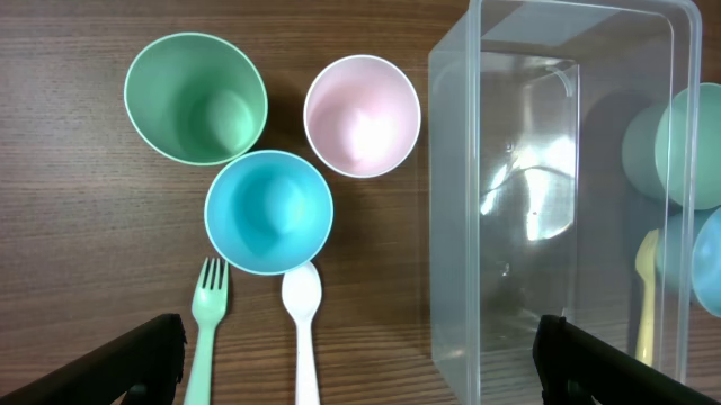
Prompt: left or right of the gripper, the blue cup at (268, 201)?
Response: left

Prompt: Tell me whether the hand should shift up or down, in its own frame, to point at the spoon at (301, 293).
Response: down

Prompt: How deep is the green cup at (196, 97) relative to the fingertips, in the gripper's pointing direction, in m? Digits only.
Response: 0.21

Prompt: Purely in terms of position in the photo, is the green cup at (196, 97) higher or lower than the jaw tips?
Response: higher

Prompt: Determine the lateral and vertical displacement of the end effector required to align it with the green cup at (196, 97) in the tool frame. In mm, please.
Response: left: 125; up: 23

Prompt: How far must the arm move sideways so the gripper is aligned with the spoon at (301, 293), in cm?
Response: left: 5

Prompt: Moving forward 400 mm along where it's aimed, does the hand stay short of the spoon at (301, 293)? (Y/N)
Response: N

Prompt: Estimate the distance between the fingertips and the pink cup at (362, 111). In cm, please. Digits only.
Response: 24

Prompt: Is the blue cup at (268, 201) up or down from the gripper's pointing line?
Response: down

